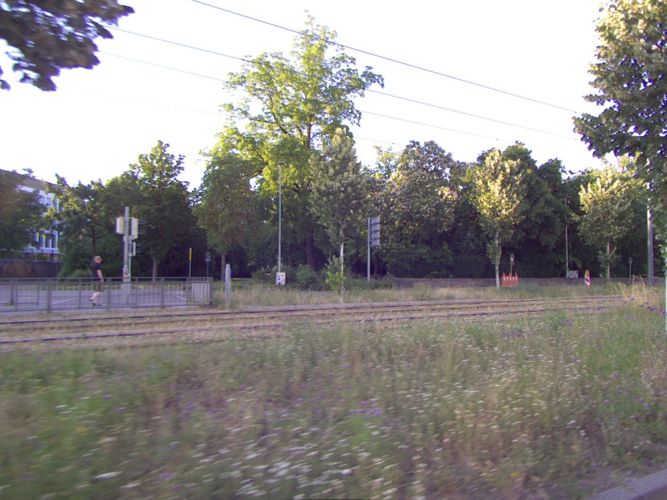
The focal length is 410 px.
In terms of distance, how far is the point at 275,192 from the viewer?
32.7 meters

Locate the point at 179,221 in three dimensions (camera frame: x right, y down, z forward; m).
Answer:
(-13.32, -2.36, 35.57)

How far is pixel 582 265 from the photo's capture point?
44717 millimetres

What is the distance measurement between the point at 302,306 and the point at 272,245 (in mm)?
40747

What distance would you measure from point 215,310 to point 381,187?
2368cm

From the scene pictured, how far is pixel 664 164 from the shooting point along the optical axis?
752 centimetres

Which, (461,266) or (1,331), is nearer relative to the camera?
(1,331)

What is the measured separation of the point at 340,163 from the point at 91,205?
2482 cm

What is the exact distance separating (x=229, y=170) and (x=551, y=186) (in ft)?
111

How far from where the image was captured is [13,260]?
152ft

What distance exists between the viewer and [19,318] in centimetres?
1007

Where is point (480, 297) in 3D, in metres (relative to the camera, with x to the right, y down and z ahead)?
(6.26, 1.94, 17.51)

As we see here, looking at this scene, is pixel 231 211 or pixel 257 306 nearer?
pixel 257 306

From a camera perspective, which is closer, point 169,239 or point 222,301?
point 222,301

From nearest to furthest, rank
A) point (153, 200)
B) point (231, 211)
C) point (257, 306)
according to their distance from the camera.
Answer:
point (257, 306) → point (231, 211) → point (153, 200)

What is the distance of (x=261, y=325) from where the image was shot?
935 cm

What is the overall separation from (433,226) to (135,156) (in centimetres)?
2890

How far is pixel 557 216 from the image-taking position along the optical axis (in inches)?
1556

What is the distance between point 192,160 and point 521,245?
33.6 meters

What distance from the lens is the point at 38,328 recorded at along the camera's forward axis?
28.6ft

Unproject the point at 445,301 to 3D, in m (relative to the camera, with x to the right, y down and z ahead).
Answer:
(4.35, 1.92, 15.99)

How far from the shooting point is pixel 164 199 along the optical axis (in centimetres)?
3198

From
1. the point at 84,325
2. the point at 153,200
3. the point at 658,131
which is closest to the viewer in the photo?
the point at 658,131
